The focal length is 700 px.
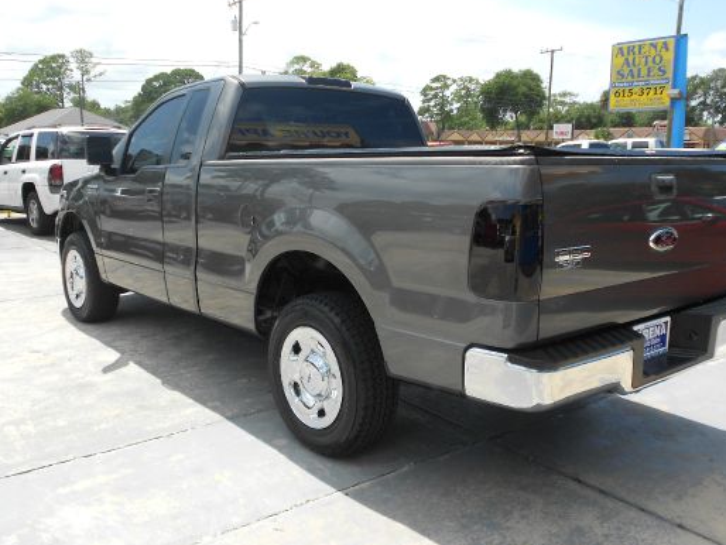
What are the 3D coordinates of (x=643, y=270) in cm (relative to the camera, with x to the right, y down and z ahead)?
(116, -1, 293)

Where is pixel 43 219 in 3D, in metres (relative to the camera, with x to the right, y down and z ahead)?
(-5.09, -0.84, 11.03)

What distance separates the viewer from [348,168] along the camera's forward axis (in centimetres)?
301

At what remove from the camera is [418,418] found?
389 cm

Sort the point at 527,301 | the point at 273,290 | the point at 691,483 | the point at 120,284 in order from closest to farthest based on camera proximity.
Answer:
the point at 527,301 < the point at 691,483 < the point at 273,290 < the point at 120,284

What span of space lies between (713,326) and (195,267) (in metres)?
2.74

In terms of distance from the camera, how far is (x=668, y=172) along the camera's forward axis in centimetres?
297

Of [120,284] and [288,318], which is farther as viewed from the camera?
[120,284]

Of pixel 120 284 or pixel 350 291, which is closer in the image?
pixel 350 291

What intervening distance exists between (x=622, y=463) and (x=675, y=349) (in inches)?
23.9

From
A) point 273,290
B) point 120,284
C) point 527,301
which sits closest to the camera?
point 527,301

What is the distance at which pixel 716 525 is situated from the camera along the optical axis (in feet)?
9.32

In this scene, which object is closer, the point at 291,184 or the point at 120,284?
the point at 291,184

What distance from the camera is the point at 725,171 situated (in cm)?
337

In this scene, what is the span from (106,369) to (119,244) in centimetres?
91

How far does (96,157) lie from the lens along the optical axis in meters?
4.73

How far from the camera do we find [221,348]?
507 centimetres

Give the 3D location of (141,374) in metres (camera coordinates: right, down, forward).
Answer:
(-1.42, 0.66, 4.50)

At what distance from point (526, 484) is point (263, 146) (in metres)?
2.36

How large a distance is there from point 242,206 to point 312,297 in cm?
69

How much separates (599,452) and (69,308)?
439cm

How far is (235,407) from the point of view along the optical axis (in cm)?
397

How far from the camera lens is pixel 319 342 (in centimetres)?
325
